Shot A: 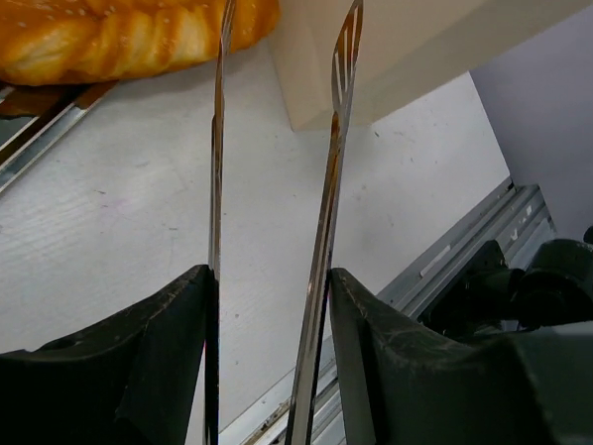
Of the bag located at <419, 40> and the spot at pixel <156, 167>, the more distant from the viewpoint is the spot at pixel <156, 167>.
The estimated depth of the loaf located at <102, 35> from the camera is 24.5 cm.
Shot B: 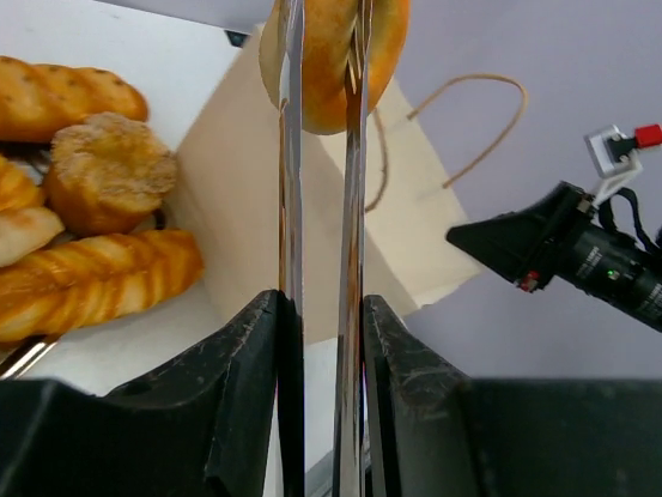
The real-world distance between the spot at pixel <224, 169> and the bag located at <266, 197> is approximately 6.6 cm.
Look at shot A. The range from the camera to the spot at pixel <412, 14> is 25.5 cm.
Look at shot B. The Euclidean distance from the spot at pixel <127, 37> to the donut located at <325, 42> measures 62.1 cm.
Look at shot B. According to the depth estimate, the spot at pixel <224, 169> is 49.6 cm from the camera.
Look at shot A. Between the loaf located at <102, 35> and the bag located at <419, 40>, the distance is 20.4 cm.
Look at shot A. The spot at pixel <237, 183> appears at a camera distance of 34.0 cm.
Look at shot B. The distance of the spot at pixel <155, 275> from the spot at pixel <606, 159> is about 44.6 cm.
